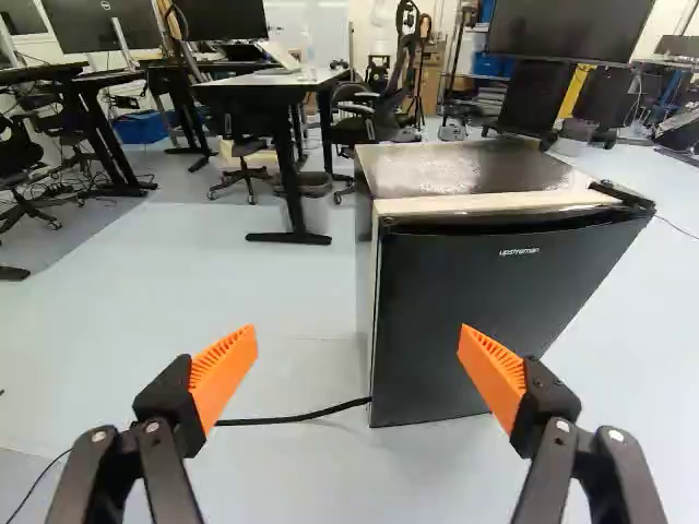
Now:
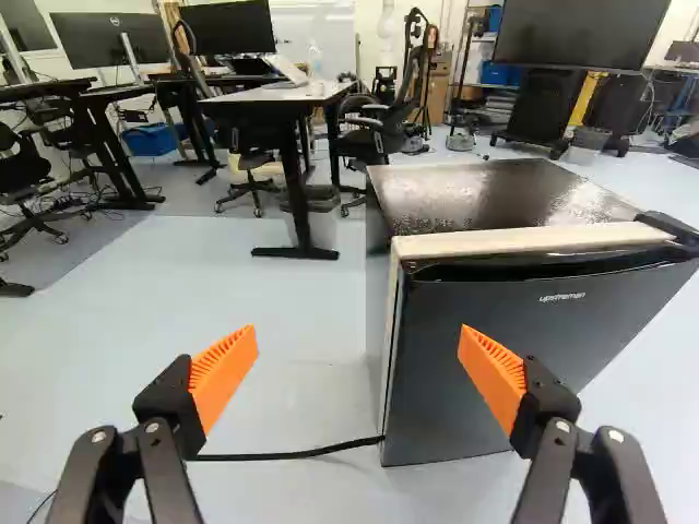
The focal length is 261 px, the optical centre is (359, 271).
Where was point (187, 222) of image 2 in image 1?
[180, 208]
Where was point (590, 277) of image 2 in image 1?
[546, 234]
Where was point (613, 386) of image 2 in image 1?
[586, 358]
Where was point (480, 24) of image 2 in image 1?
[472, 14]
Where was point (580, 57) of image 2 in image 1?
[570, 49]
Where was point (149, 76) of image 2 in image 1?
[140, 62]
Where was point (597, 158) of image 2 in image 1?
[585, 150]
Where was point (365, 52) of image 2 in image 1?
[358, 41]
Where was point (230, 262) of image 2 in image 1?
[224, 247]
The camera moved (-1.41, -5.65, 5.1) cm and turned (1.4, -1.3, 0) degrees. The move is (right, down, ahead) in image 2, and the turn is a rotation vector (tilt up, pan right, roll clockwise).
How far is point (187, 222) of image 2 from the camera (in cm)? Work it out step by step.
Match in image 1: (180, 208)
Lens distortion: small
Corrected for the turn = (180, 208) rotated by (-1.4, 1.3, 0) degrees = (190, 216)
Disparity in y = 216 − 222 = -6 px, too small to triangulate
Depth by eye ≈ 197.2 cm
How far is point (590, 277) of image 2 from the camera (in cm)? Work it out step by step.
Match in image 1: (546, 234)
Lens distortion: small
Corrected for the turn = (546, 234) rotated by (-1.4, 1.3, 0) degrees = (554, 240)
Disparity in y = 240 − 277 = -37 px
Pixels from centre = 240 − 271 = -31 px
Depth = (focal length × move down − pixels from centre × move ahead) / disparity = (261 × (-5.65) − (-31) × 5.1) / (-37) = (-1474.65 − (-158.1)) / (-37) = -1316.55 / (-37) = 35.6 cm
